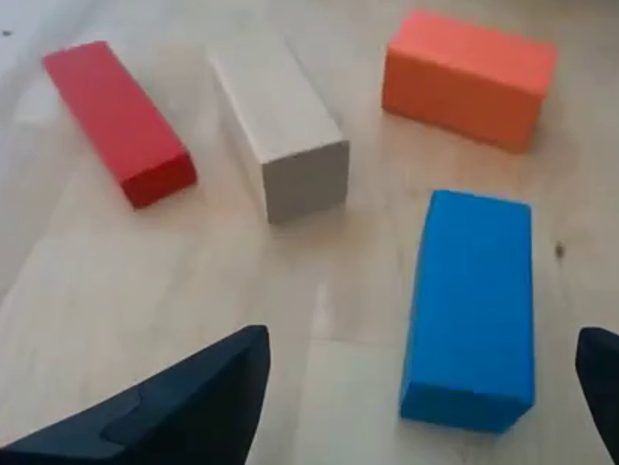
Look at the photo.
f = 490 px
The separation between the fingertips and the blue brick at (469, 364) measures 0.4in.
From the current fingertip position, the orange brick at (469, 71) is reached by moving 0.8in right, 2.5in up and 3.4in forward.
